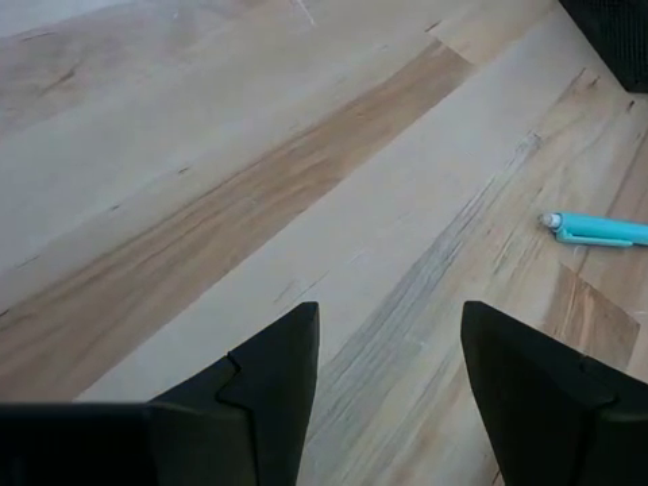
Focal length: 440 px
Query: What's the distance to the surface at (450, 211) from the camera position (inches)?
Result: Roughly 7.2 inches
Query: What's the depth to the surface at (274, 343) (inches)?
Result: Roughly 3.2 inches
Query: Which is at a greater distance from the camera, the surface at (623, 393) or the surface at (320, 157)?
Result: The surface at (320, 157)
Query: what depth is the surface at (222, 142) at
(Unit: inches)
Result: Roughly 6.9 inches
